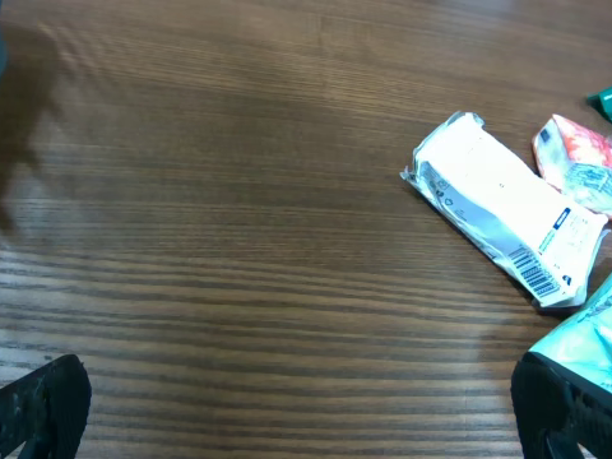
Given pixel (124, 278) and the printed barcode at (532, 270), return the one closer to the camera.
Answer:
Pixel (124, 278).
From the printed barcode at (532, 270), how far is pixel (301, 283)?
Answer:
~13.1 centimetres.
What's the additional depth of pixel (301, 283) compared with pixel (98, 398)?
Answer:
~4.6 centimetres.
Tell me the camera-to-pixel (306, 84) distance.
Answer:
~29.1 centimetres.
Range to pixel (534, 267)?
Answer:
~23.1 centimetres.
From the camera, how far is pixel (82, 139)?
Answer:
~22.9 centimetres.
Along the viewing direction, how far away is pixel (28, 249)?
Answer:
~19.4 centimetres.
